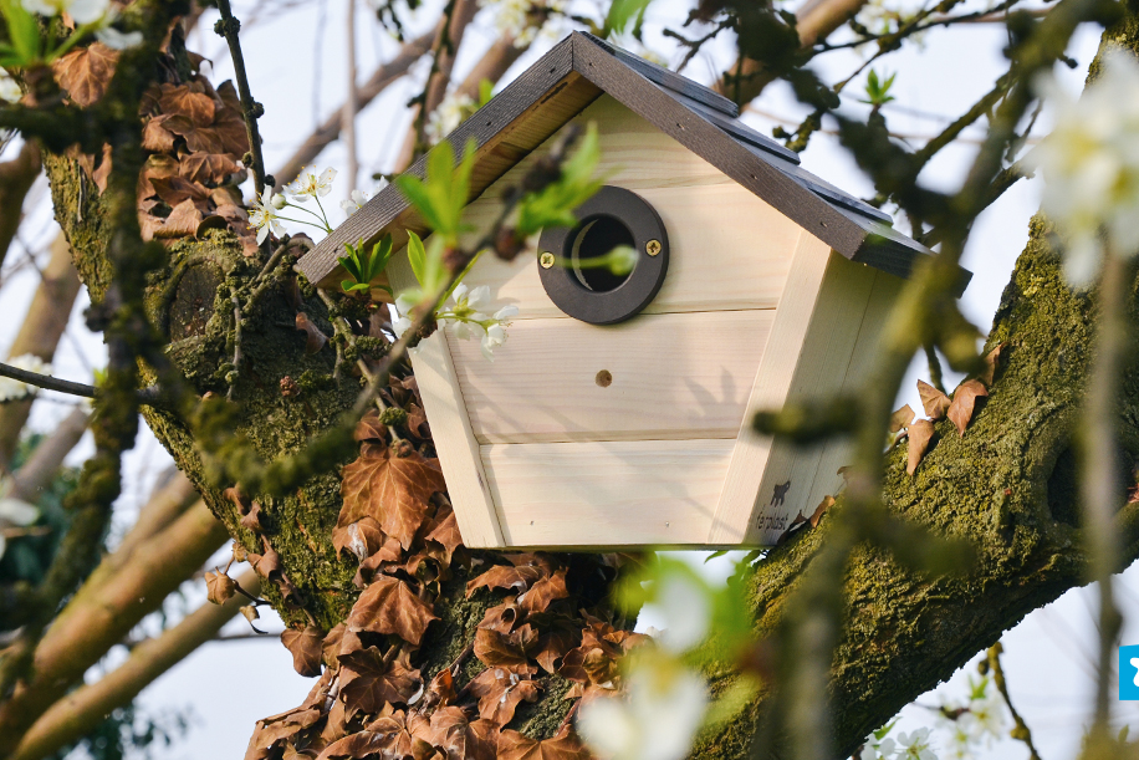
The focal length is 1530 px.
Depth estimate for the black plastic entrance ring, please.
26.9 inches
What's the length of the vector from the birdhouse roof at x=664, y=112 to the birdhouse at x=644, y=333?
3.7 inches
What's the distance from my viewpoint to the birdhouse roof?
24.7 inches
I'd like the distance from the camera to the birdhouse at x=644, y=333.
25.4 inches
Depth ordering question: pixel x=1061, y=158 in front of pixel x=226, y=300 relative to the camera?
yes
